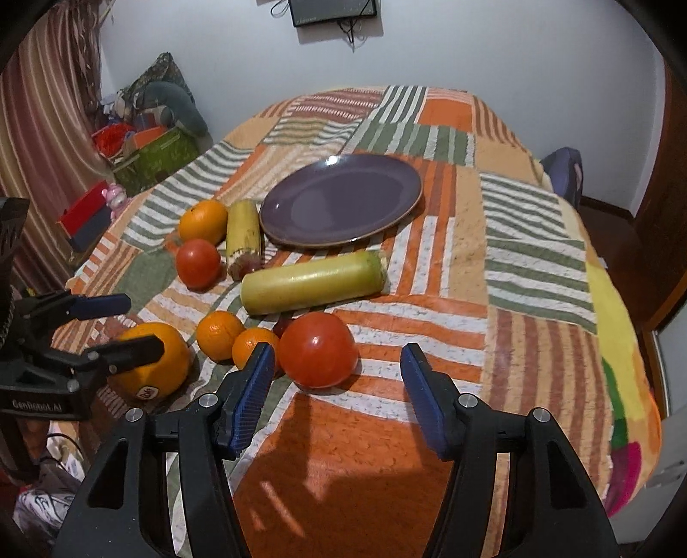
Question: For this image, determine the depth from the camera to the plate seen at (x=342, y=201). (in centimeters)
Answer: 29.9 cm.

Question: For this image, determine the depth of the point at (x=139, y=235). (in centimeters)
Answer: 34.6 cm.

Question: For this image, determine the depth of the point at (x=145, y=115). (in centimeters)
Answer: 100.4 cm.

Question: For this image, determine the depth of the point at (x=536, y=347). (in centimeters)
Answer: 14.5 cm.

